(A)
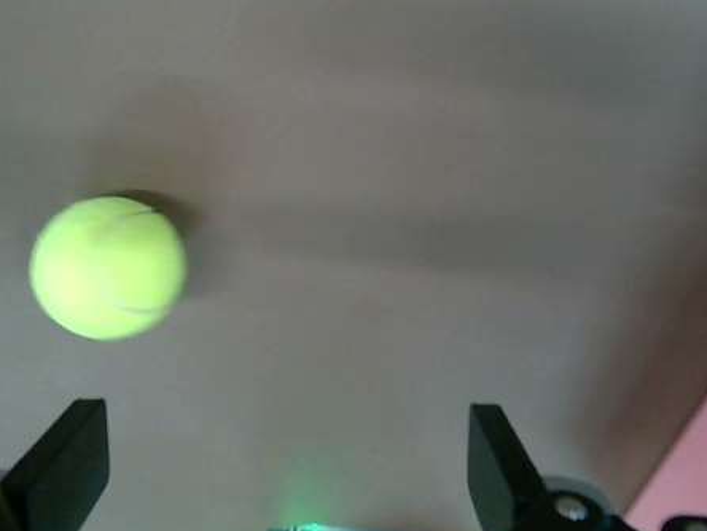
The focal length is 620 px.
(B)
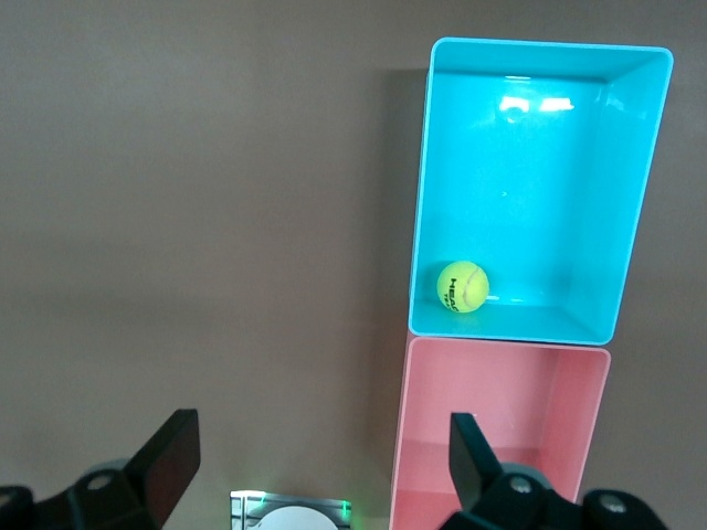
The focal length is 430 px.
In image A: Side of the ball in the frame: left.
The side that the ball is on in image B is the right.
